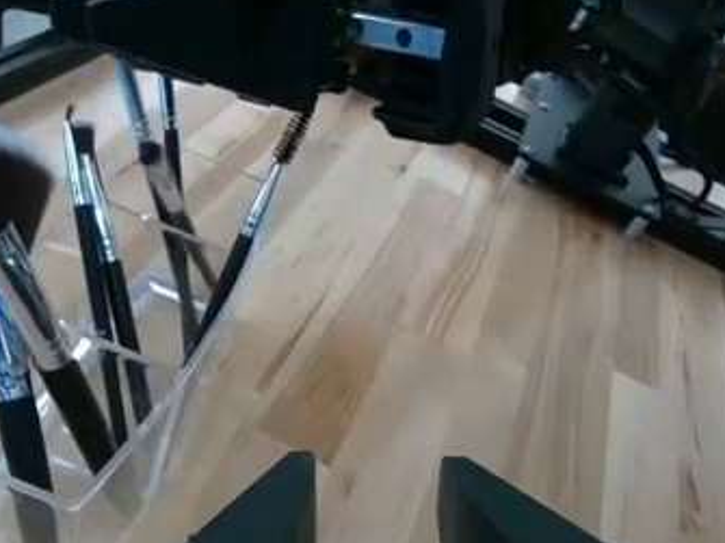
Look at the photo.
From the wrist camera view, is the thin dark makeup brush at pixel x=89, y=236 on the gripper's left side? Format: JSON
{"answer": true}

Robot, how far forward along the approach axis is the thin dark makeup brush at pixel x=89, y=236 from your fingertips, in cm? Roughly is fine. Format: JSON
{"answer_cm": 16}

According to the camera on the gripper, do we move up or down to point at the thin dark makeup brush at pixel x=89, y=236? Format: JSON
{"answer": "up"}

